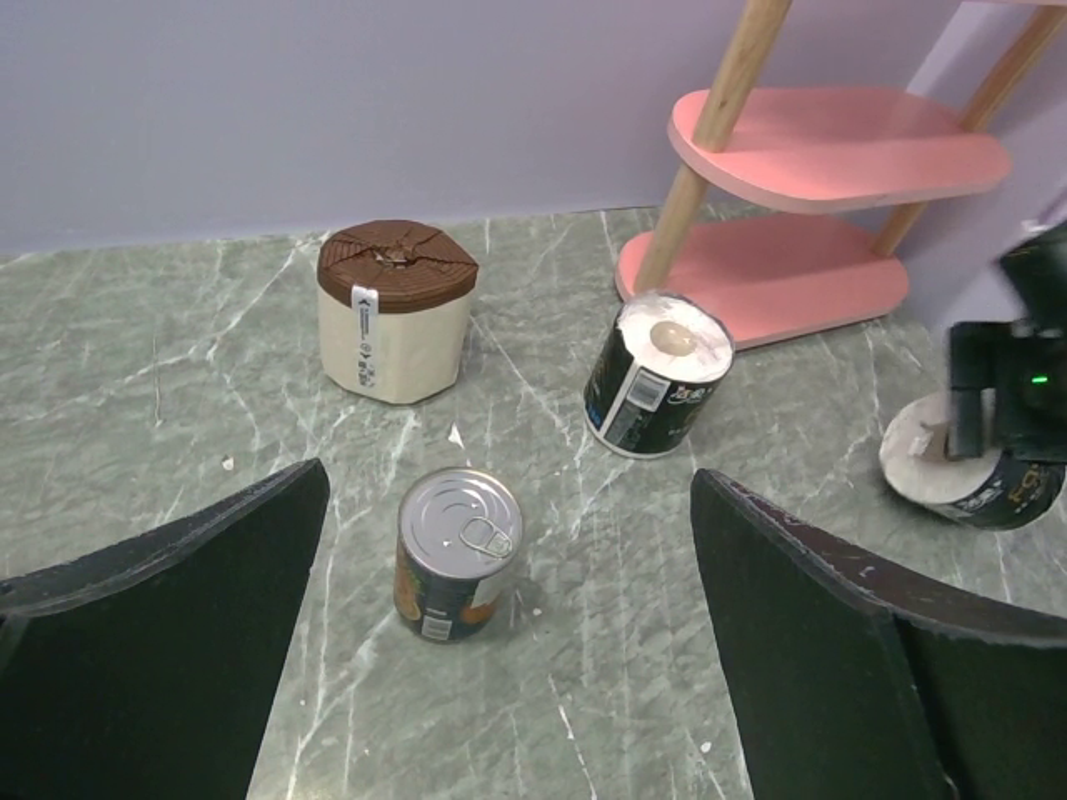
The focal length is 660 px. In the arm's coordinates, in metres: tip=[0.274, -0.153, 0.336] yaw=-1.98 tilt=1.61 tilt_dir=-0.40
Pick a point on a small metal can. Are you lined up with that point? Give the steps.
Small metal can: pixel (460, 520)
Going straight down, the gripper lands at: (411, 783)
Offset right in the picture ≈ 0.006 m
Offset up in the picture ≈ 0.116 m
Picture right, in the arm's axes = (cos(yaw), sin(yaw)) = (cos(-1.98), sin(-1.98)) = (-0.398, -0.917)
Picture up, in the arm's axes = (-sin(yaw), cos(yaw)) = (0.917, -0.398)
Move = offset right × picture right + offset up × picture up = 0.006 × (-0.398, -0.917) + 0.116 × (0.917, -0.398) = (0.104, -0.052) m
Target = tip + move = (0.274, -0.153) + (0.104, -0.052) = (0.378, -0.205) m
Length of the move = √(0.104² + (-0.052)²) = 0.116 m
Lined up (within 0.02 m)? 0.116 ≥ 0.02, so no
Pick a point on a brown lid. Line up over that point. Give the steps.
Brown lid: pixel (405, 259)
Going straight down, the gripper lands at: (411, 783)
Offset right in the picture ≈ -0.058 m
Offset up in the picture ≈ 0.332 m
Picture right, in the arm's axes = (cos(yaw), sin(yaw)) = (cos(-1.98), sin(-1.98)) = (-0.398, -0.917)
Picture up, in the arm's axes = (-sin(yaw), cos(yaw)) = (0.917, -0.398)
Move = offset right × picture right + offset up × picture up = -0.058 × (-0.398, -0.917) + 0.332 × (0.917, -0.398) = (0.328, -0.079) m
Target = tip + move = (0.274, -0.153) + (0.328, -0.079) = (0.602, -0.232) m
Length of the move = √(0.328² + (-0.079)²) = 0.337 m
Lined up before moving (within 0.02 m)? 0.337 ≥ 0.02, so no
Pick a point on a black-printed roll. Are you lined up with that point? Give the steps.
Black-printed roll: pixel (664, 359)
Going straight down, the gripper lands at: (411, 783)
Offset right in the picture ≈ 0.149 m
Offset up in the picture ≈ 0.277 m
Picture right, in the arm's axes = (cos(yaw), sin(yaw)) = (cos(-1.98), sin(-1.98)) = (-0.398, -0.917)
Picture up, in the arm's axes = (-sin(yaw), cos(yaw)) = (0.917, -0.398)
Move = offset right × picture right + offset up × picture up = 0.149 × (-0.398, -0.917) + 0.277 × (0.917, -0.398) = (0.195, -0.247) m
Target = tip + move = (0.274, -0.153) + (0.195, -0.247) = (0.469, -0.400) m
Length of the move = √(0.195² + (-0.247)²) = 0.315 m
Lined up (within 0.02 m)? 0.315 ≥ 0.02, so no
